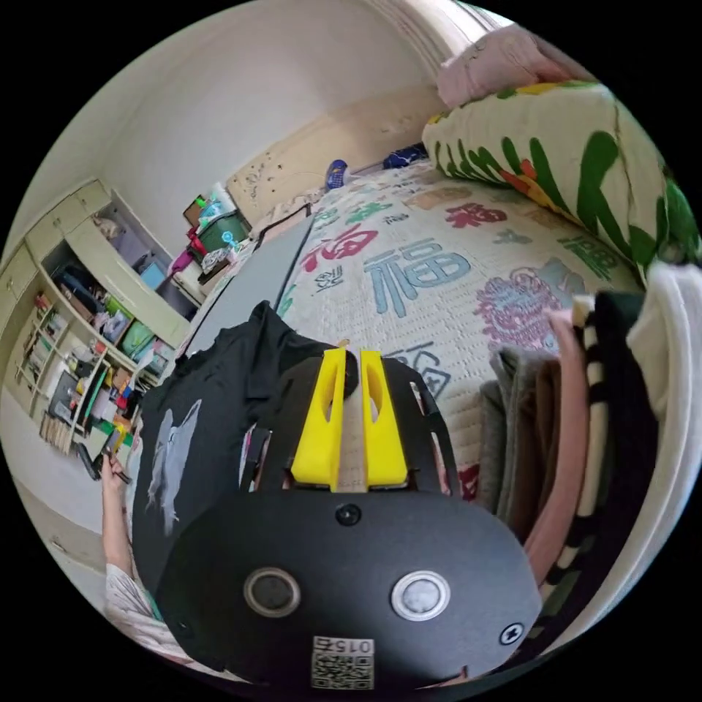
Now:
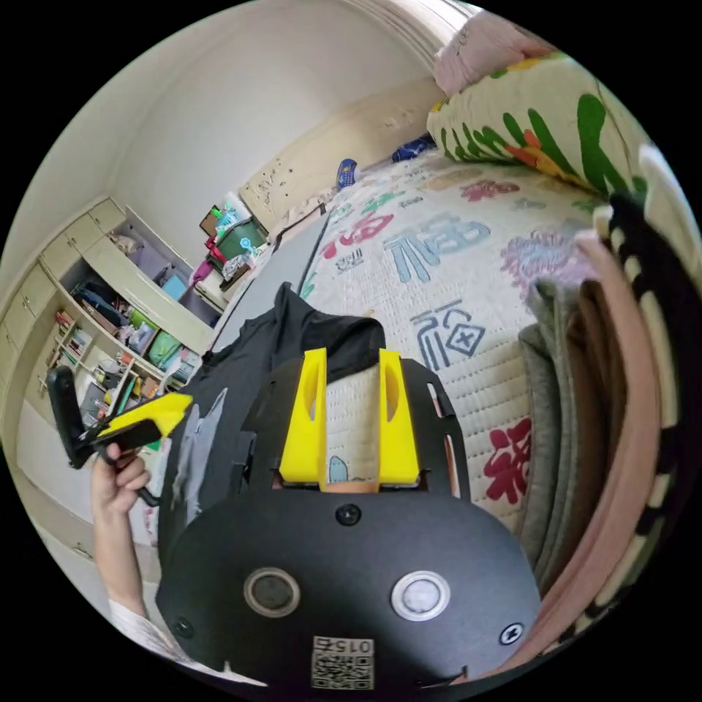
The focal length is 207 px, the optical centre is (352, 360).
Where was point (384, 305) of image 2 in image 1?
[359, 335]
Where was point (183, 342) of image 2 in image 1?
[157, 333]
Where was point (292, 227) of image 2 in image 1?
[276, 224]
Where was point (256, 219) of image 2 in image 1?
[240, 212]
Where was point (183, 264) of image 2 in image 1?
[162, 252]
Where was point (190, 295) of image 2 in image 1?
[168, 285]
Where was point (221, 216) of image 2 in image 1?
[206, 207]
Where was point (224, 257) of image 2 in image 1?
[205, 249]
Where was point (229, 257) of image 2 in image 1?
[209, 250]
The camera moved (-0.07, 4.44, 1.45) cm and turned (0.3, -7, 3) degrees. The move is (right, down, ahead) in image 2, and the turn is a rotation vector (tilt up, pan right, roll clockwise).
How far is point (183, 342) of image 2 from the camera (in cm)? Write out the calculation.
In image 1: (157, 333)
Lens distortion: too large to triangulate
Depth ≈ 247.7 cm
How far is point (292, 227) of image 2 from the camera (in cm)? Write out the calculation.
In image 1: (276, 224)
Lens distortion: too large to triangulate
Depth ≈ 160.2 cm
